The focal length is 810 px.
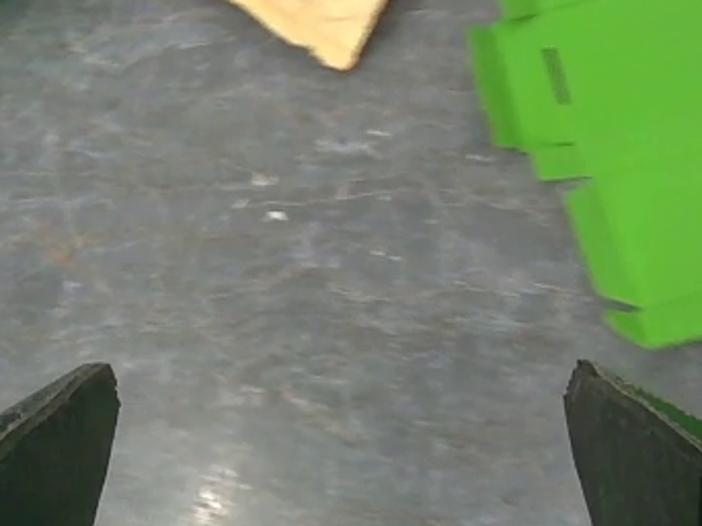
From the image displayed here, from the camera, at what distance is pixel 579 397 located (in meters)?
0.144

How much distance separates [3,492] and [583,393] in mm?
95

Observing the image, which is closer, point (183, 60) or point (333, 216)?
point (333, 216)

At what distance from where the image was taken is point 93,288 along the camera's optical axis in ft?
1.541

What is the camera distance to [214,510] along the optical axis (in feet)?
1.374

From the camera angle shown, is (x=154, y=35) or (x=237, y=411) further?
(x=154, y=35)

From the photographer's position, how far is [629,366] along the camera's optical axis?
1.331ft

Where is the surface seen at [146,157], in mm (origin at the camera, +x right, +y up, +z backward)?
(-124, 64, -490)

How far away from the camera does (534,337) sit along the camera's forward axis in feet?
1.371

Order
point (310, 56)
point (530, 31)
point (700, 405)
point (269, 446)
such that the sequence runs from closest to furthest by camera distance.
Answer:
1. point (700, 405)
2. point (269, 446)
3. point (530, 31)
4. point (310, 56)

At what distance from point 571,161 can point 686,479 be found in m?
0.361

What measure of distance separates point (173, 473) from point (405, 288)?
0.524 ft

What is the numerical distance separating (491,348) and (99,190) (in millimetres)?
253

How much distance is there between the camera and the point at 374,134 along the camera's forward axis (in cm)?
46.9

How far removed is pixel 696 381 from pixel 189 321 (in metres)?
0.271

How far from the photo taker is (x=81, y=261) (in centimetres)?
47.6

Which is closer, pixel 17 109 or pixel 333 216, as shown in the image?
pixel 333 216

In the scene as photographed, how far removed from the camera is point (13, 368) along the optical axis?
46.3 cm

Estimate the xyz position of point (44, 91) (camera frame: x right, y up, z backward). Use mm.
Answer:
(-198, 110, -518)

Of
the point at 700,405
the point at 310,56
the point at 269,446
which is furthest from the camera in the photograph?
the point at 310,56

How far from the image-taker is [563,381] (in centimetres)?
40.9

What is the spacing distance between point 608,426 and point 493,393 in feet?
0.952

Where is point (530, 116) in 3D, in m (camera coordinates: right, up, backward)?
(0.100, 0.082, -0.450)
